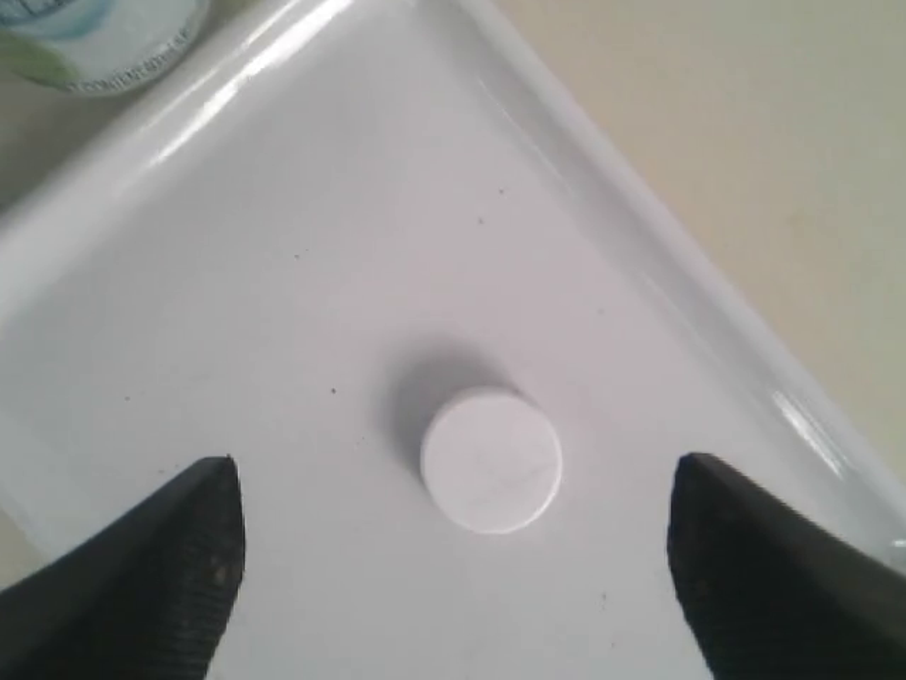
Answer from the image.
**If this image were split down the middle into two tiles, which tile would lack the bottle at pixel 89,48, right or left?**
right

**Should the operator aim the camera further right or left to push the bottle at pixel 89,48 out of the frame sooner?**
right

